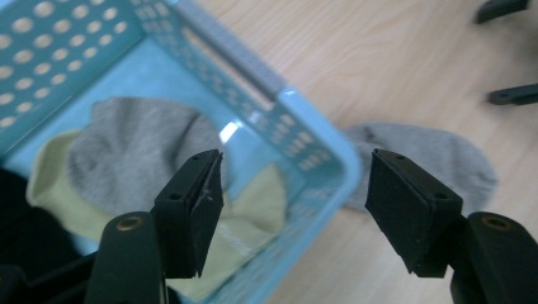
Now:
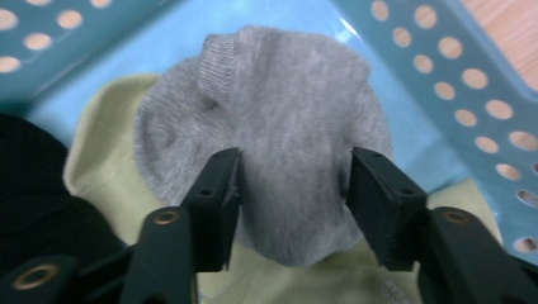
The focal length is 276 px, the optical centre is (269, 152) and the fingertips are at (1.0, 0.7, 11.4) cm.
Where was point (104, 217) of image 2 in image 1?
[55, 217]
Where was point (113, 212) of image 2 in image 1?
[61, 214]
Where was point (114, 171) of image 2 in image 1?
[60, 189]
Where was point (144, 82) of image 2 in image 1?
[73, 135]
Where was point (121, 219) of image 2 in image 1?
[67, 218]
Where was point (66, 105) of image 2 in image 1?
[26, 156]
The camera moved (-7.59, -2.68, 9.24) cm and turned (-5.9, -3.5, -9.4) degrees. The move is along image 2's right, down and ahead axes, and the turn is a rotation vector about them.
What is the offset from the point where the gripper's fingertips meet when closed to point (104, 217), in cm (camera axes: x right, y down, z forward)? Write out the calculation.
Same point in image 1: (55, 217)
Lens distortion: small
Without the rotation = (55, 217) rotated by (5.9, 3.5, 9.4) degrees = (78, 153)
Disparity in y = 153 - 217 = -64 px
Pixels from centre = 153 - 152 = 1 px
Depth = (focal length · move down - pixels from centre · move ahead) / disparity = (276 · (-2.68) - 1 · 9.24) / (-64) = (-739.68 - 9.24) / (-64) = -748.92 / (-64) = 11.7 cm
Right of the camera = (x - centre x) · depth / focal length = (104 - 269) · 11.7 / 276 = -7.0 cm
Down from the camera = (y - centre y) · depth / focal length = (217 - 152) · 11.7 / 276 = 2.8 cm
Offset = (right, down, depth) - fingertips = (-7.0, 2.8, 11.7) - (1.0, 0.7, 11.4) = (-8.0, 2.1, 0.3) cm
Between the fingers? no
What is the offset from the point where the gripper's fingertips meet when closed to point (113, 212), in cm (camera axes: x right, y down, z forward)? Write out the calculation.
Same point in image 1: (61, 214)
Lens distortion: small
Without the rotation = (61, 214) rotated by (5.9, 3.5, 9.4) degrees = (84, 151)
Disparity in y = 151 - 212 = -61 px
Pixels from centre = 151 - 152 = -1 px
Depth = (focal length · move down - pixels from centre · move ahead) / disparity = (276 · (-2.68) - (-1) · 9.24) / (-61) = (-739.68 - (-9.24)) / (-61) = -730.44 / (-61) = 12.0 cm
Right of the camera = (x - centre x) · depth / focal length = (113 - 269) · 12.0 / 276 = -6.8 cm
Down from the camera = (y - centre y) · depth / focal length = (212 - 152) · 12.0 / 276 = 2.6 cm
Offset = (right, down, depth) - fingertips = (-6.8, 2.6, 12.0) - (1.0, 0.7, 11.4) = (-7.8, 1.9, 0.6) cm
Between the fingers? no
